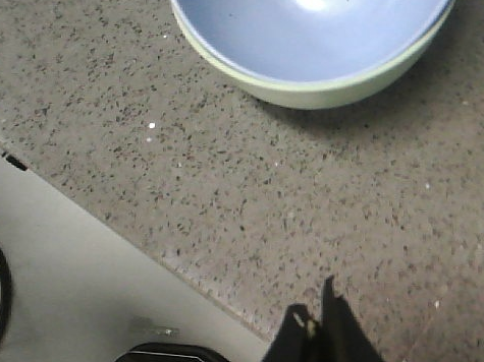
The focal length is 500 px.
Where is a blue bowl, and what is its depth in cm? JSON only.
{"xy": [282, 27], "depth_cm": 25.9}
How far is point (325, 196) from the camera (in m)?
0.247
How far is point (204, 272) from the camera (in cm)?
24.3
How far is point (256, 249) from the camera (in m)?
0.243
